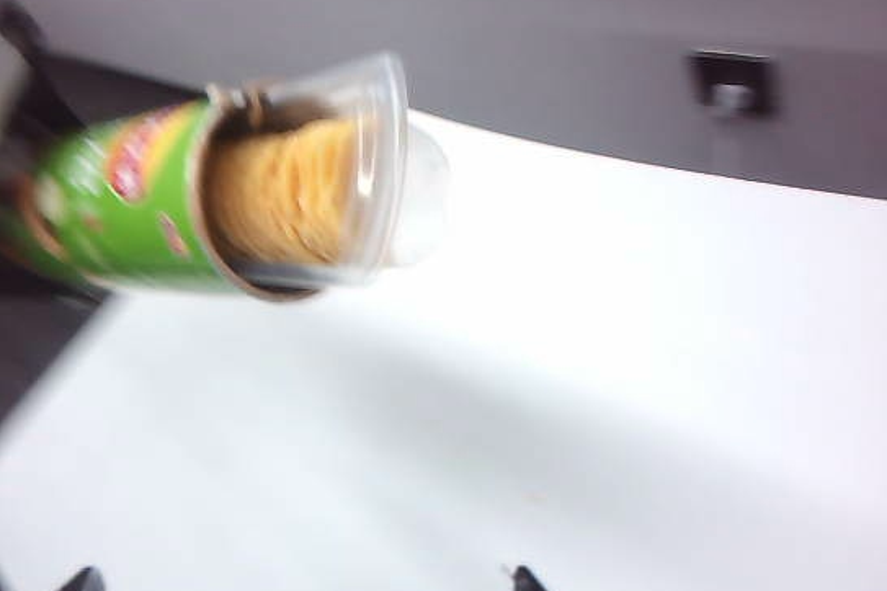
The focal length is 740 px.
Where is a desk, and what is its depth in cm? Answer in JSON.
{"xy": [610, 387], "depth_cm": 39.0}
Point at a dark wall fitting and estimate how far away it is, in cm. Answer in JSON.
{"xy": [732, 80], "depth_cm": 87.0}
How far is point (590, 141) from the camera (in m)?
1.16
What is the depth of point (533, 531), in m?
0.37
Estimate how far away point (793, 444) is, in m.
0.33
